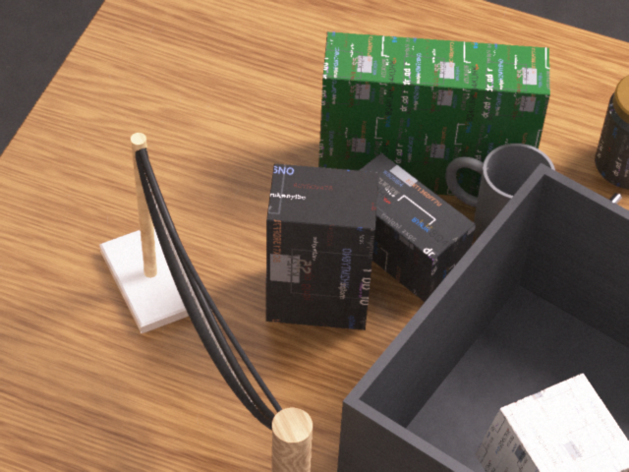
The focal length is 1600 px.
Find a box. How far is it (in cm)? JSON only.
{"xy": [319, 246], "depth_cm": 138.9}
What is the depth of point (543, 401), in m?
1.298
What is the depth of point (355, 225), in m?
1.365
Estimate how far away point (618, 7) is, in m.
2.652
